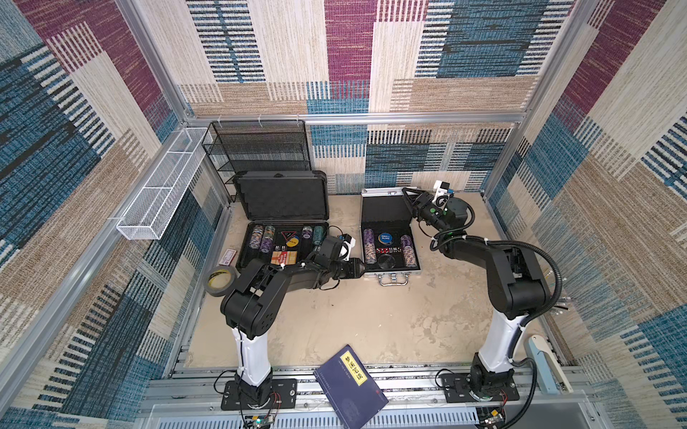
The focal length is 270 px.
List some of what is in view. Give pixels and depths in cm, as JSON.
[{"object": "large black poker case", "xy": [284, 213], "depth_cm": 106.9}, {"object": "dark blue book", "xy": [349, 389], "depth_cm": 75.6}, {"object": "green poker chip row", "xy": [317, 232], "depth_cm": 105.0}, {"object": "black wire shelf rack", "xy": [232, 149], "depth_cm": 107.6}, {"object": "red triangle card", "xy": [287, 235], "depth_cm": 107.5}, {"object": "blue round dealer button", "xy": [386, 238], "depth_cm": 106.0}]
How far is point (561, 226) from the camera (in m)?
0.84
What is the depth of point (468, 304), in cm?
91.0
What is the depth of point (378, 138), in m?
1.05
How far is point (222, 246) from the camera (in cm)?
108.4
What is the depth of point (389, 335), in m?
0.85
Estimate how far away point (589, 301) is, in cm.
74.7
